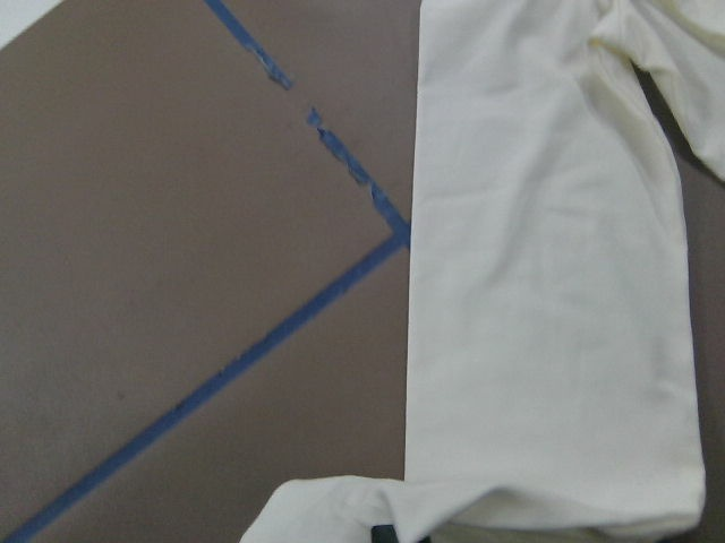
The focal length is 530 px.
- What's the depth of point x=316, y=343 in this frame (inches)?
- About 11.8 in.
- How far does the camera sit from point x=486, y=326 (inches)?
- About 10.8 in.
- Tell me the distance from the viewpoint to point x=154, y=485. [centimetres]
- About 29.7 cm.
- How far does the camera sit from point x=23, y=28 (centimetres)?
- About 48.8 cm.
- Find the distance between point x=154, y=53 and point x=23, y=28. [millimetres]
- About 168 mm.
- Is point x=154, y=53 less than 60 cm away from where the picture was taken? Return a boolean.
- True
